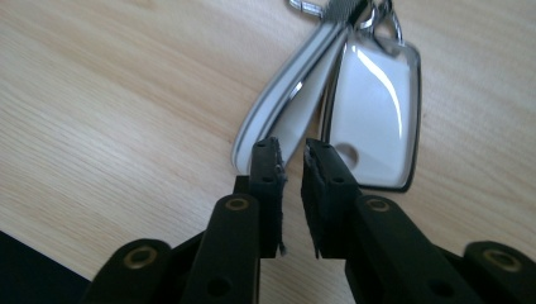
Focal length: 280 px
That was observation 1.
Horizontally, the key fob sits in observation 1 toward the right.
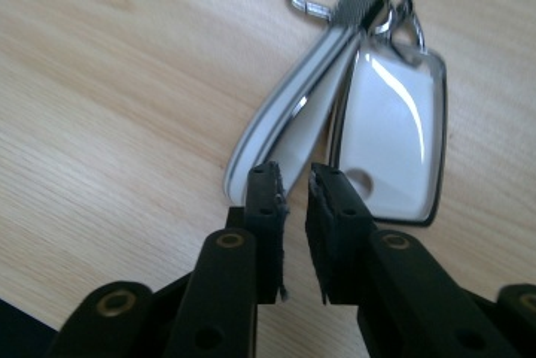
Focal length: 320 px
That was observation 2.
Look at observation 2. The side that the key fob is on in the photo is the right.
